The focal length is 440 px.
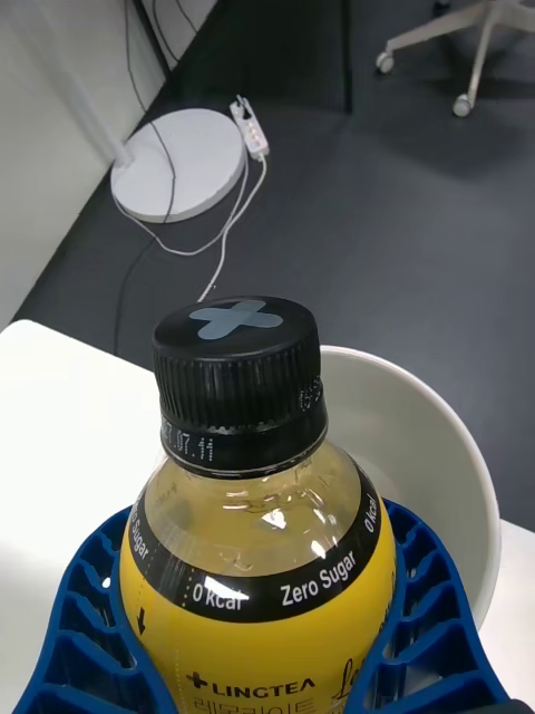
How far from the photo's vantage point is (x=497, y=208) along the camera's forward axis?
135.9 cm

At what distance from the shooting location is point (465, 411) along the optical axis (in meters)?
1.136

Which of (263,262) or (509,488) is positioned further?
(263,262)

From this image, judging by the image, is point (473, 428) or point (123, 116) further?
point (123, 116)

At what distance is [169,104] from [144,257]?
834mm

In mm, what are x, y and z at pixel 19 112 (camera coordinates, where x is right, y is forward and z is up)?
(-797, 1415, 813)

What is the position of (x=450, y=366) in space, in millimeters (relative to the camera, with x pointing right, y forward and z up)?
(510, 1190, -15)

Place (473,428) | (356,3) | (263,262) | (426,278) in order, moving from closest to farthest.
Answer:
(473,428) < (426,278) < (263,262) < (356,3)

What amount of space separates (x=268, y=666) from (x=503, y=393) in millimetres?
1217

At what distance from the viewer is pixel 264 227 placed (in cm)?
152.9

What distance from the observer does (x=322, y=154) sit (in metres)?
1.615

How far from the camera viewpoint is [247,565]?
0.092 meters

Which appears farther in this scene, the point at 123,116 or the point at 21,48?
the point at 123,116

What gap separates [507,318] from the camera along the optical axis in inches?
47.62

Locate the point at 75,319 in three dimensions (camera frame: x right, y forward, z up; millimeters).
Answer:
(-663, 1541, 145)

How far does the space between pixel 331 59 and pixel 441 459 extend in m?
2.045

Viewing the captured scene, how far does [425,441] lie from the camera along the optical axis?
0.297 metres

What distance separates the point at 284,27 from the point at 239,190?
3.227 feet

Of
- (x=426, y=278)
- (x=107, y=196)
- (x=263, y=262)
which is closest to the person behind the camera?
(x=426, y=278)

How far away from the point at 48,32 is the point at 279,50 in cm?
98.0

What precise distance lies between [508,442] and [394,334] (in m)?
0.407

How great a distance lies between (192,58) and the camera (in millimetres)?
2035

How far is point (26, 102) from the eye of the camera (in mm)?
1423
